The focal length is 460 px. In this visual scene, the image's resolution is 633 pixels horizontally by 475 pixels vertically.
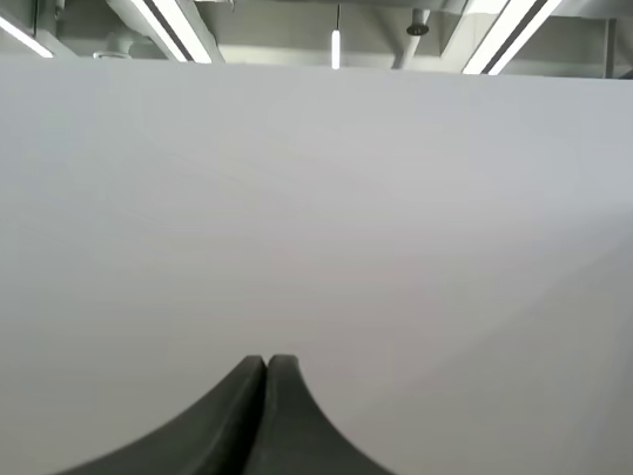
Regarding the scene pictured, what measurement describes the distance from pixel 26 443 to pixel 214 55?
3.66 metres

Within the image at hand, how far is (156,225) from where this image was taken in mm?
589

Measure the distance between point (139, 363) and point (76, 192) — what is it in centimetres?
23.8

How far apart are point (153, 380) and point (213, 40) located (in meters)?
3.61

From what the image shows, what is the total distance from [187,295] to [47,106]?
0.31 m

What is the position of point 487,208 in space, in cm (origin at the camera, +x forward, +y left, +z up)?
(56.6, -21.4, 3.6)

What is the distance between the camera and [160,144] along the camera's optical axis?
592 mm

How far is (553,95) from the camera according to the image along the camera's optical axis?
569 mm

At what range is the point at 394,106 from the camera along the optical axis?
57.6 centimetres

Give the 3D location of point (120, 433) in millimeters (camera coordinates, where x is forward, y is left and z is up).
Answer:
(581, 254, -254)

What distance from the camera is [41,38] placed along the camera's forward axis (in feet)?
11.14

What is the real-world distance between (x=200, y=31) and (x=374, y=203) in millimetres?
3302

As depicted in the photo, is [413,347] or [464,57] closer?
[413,347]

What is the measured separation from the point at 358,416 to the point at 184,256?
29.9cm

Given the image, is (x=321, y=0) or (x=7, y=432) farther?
(x=321, y=0)

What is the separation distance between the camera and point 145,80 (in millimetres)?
596

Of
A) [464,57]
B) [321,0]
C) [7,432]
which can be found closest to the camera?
[7,432]

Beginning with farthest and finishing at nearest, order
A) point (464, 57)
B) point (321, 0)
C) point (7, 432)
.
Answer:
point (464, 57)
point (321, 0)
point (7, 432)

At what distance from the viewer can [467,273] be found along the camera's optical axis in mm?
564

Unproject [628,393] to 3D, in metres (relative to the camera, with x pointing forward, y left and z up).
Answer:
(0.548, -0.386, -0.193)

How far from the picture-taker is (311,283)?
57.4cm

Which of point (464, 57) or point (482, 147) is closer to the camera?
point (482, 147)

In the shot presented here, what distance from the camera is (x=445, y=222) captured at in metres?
0.57
